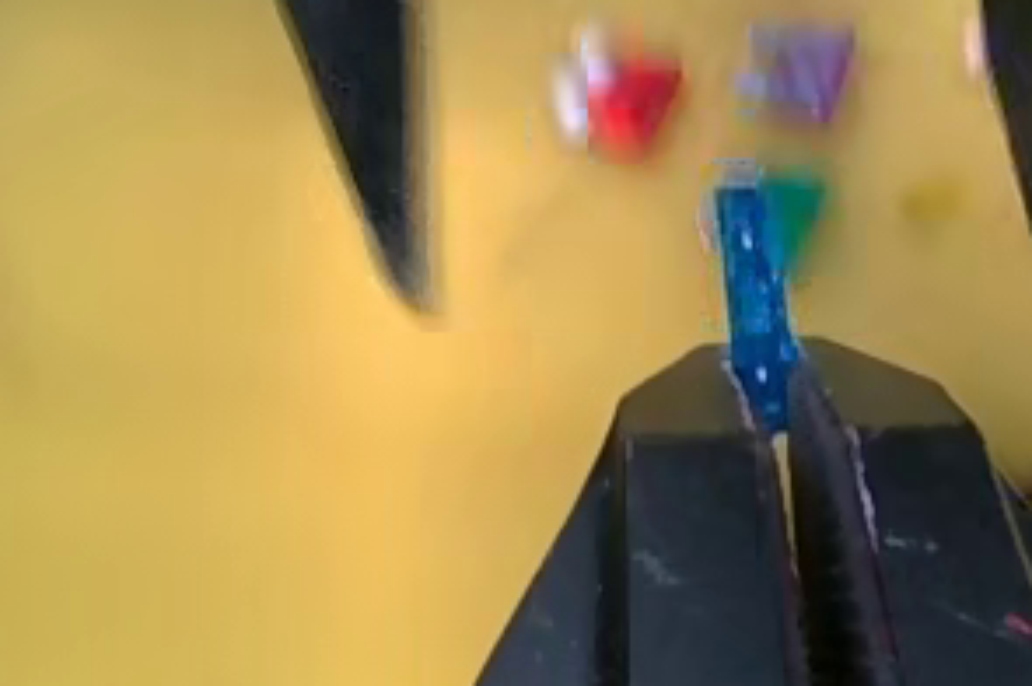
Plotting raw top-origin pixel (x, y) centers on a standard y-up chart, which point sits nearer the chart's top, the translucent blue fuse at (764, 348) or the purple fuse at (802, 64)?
the translucent blue fuse
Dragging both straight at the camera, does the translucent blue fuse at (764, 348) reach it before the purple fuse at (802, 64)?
yes
